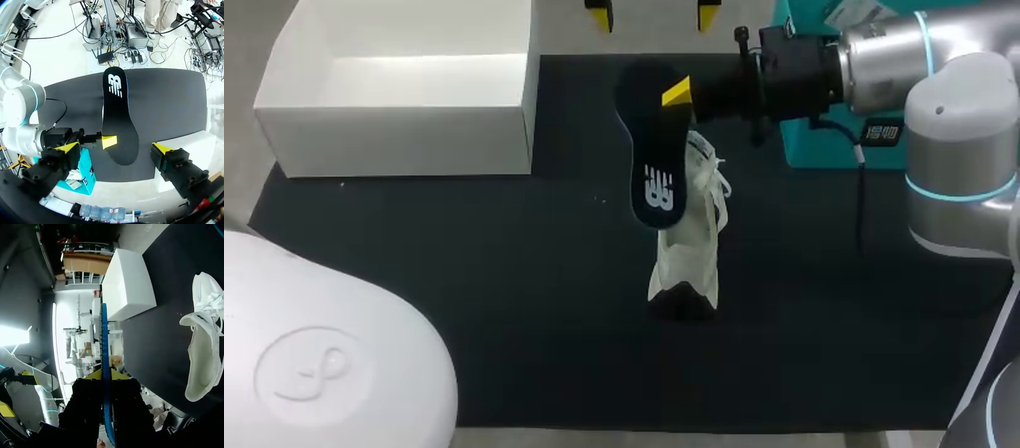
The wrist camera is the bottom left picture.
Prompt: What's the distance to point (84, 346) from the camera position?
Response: I'd estimate 424.1 cm.

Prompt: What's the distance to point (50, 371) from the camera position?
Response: I'd estimate 396.4 cm.

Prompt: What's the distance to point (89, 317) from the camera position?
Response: I'd estimate 418.6 cm.

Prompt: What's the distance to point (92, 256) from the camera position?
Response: I'd estimate 228.2 cm.

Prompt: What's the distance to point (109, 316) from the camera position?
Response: I'd estimate 55.2 cm.

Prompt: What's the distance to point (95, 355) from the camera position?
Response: I'd estimate 397.1 cm.

